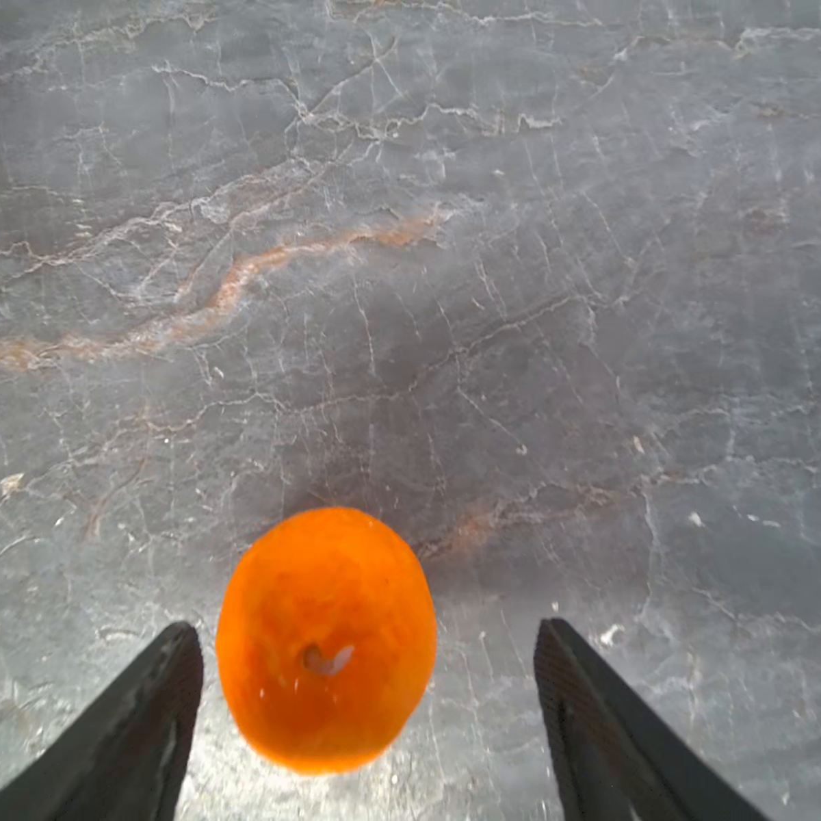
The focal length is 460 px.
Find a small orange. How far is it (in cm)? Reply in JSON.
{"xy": [327, 611], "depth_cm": 10.9}
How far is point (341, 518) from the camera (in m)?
0.128
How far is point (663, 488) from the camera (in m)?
0.158
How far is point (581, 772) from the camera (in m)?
0.074
